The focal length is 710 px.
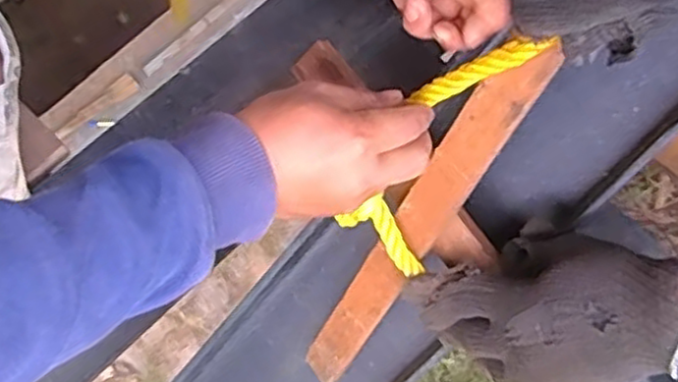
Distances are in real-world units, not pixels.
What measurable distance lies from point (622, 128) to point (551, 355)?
179 millimetres

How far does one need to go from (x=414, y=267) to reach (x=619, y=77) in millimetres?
203

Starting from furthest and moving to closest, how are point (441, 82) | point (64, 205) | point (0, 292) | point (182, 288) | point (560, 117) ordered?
point (560, 117)
point (441, 82)
point (182, 288)
point (64, 205)
point (0, 292)

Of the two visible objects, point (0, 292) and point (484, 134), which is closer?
point (0, 292)

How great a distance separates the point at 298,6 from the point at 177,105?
0.15 meters

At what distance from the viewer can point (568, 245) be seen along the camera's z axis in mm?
473

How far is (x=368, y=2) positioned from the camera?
65.8cm

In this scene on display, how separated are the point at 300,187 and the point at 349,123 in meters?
0.05

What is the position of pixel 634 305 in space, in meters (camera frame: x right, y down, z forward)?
(0.175, 0.068, 0.419)

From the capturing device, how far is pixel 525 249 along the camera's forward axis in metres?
0.49

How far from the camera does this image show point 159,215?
13.89 inches

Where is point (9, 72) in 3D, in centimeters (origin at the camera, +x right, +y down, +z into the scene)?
(-26.2, -9.4, 56.8)

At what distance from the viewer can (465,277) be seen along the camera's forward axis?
0.48 metres

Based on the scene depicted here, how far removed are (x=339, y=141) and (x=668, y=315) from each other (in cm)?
21.6

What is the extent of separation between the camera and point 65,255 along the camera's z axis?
326 mm

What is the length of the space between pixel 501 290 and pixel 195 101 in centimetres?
32.1

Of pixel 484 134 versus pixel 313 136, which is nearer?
pixel 313 136

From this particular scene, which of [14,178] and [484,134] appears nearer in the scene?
[484,134]

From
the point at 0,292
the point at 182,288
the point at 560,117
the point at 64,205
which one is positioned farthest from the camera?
the point at 560,117

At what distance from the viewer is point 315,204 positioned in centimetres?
42.0

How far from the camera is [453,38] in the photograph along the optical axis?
0.42 m

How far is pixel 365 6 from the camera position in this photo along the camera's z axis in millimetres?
657

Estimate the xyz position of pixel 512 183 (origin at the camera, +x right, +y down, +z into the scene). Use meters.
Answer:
(0.136, -0.006, 0.555)
